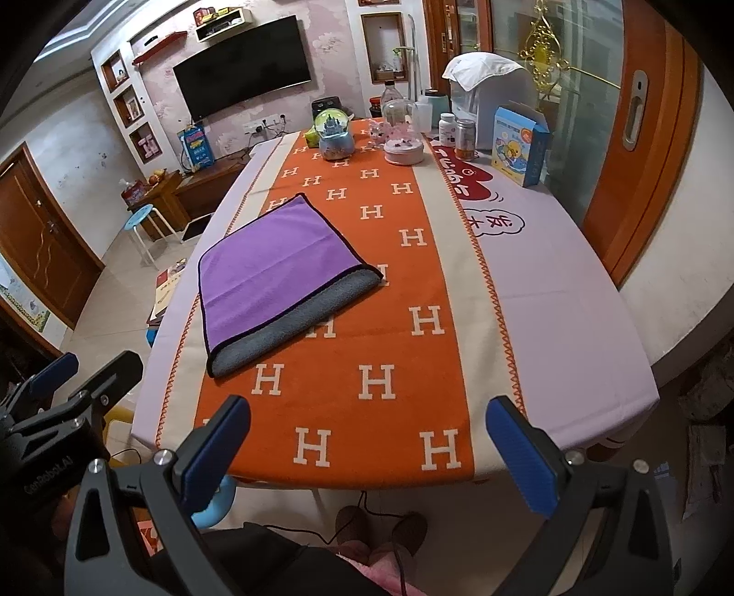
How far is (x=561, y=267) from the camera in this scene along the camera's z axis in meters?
0.405

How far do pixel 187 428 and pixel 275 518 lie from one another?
2.695ft

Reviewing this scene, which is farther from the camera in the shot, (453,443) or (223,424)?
(453,443)

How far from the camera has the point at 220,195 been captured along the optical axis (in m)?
2.045

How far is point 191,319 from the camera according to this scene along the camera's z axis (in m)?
0.449

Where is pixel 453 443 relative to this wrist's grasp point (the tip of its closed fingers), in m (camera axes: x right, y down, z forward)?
(0.096, 0.109, 0.155)

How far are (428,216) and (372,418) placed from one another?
0.384 m

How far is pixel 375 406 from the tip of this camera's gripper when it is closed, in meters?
0.209

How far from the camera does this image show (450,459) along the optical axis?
275 mm

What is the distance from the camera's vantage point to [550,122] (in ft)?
1.789

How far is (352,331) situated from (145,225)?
9.204ft

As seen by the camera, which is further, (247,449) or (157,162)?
(157,162)

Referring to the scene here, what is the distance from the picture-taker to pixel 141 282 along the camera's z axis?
71.50 inches

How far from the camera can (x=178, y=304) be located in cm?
48.0

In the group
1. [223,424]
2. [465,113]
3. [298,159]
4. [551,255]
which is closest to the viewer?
[223,424]

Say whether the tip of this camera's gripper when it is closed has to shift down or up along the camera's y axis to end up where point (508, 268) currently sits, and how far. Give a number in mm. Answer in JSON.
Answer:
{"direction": "up", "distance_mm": 113}

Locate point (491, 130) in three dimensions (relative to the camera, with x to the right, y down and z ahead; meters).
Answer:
(0.333, -0.502, 0.586)

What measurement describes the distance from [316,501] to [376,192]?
104.8cm

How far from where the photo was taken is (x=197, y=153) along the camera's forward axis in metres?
1.902

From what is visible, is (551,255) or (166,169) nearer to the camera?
(551,255)

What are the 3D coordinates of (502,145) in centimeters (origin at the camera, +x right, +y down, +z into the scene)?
(32.8, -41.5, 53.6)

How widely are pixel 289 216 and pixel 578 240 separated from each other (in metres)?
0.613

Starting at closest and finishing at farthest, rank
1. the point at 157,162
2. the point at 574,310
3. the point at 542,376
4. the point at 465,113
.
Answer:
1. the point at 542,376
2. the point at 574,310
3. the point at 465,113
4. the point at 157,162

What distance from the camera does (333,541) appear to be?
782 millimetres

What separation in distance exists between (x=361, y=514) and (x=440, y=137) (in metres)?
1.261

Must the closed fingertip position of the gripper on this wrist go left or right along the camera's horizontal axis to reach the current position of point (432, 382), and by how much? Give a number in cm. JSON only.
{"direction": "right", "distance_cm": 7.7}

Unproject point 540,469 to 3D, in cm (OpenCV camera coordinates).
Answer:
(5.4, 4.8, 6.6)
